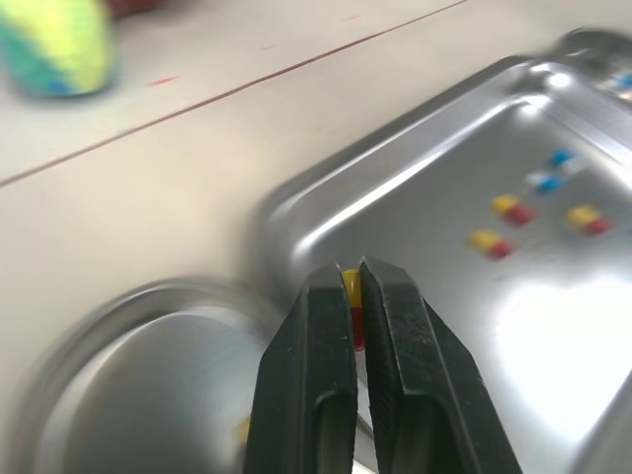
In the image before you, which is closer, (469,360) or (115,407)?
(469,360)

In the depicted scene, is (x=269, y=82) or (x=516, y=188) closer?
(x=516, y=188)

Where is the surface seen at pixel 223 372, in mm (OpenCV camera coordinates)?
(-41, 58, 167)

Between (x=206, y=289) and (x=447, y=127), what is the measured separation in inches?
7.44

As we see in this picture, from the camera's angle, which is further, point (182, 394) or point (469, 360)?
point (182, 394)

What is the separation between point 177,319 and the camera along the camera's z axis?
0.567ft

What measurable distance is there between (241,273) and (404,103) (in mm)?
174

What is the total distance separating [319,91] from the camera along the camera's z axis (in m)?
0.274

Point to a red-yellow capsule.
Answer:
(352,297)

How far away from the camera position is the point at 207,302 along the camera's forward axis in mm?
175

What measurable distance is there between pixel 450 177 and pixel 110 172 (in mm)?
203

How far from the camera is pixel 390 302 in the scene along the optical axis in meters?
0.074

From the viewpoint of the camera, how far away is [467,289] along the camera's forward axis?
0.666 ft

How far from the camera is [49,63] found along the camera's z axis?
0.699 ft

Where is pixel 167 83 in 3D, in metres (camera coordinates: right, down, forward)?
(-0.103, -0.106, 0.262)

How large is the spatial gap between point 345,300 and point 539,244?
0.637ft

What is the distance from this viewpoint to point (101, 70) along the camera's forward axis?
0.227m

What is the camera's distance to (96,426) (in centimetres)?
15.1
